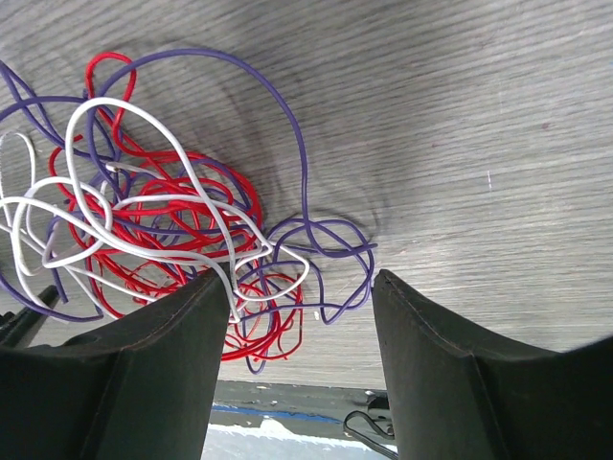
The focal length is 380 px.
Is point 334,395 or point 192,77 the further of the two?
point 334,395

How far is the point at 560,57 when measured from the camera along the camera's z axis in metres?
0.102

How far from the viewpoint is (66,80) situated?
5.59 inches

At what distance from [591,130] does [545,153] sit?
13 mm

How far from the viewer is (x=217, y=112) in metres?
0.138

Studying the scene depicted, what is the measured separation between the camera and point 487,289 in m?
0.173

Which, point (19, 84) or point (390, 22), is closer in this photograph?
point (390, 22)

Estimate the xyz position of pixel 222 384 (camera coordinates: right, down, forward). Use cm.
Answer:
(-7.7, 14.0, 33.6)

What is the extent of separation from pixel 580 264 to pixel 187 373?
154 mm

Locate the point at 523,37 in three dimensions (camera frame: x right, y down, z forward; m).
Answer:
(0.058, -0.052, 0.100)

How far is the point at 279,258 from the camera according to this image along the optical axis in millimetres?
189

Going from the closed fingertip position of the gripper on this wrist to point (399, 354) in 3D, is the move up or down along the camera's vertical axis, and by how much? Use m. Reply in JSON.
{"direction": "down", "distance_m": 0.017}

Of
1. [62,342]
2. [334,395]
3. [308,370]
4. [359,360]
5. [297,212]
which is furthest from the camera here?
[62,342]

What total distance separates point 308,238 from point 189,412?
93mm

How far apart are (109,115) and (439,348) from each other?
5.71 inches

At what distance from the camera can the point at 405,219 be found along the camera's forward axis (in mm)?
155

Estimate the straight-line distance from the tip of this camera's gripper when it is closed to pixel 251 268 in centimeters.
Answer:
4.9

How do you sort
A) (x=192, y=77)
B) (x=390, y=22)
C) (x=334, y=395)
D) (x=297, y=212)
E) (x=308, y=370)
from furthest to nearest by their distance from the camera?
(x=334, y=395) → (x=308, y=370) → (x=297, y=212) → (x=192, y=77) → (x=390, y=22)

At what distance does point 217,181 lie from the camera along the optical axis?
161mm

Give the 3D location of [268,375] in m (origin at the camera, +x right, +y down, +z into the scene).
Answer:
(-0.031, 0.116, 0.297)

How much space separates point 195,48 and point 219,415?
14.61 inches

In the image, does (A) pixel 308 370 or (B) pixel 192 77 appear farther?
(A) pixel 308 370

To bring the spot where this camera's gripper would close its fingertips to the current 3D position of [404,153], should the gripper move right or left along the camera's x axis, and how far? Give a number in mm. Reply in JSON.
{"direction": "right", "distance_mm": 37}

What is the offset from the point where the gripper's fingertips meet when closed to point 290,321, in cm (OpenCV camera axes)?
(-0.7, 3.7, 7.5)

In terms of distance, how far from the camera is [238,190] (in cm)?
15.9

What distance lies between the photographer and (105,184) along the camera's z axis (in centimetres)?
16.9

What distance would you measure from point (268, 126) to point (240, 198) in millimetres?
39
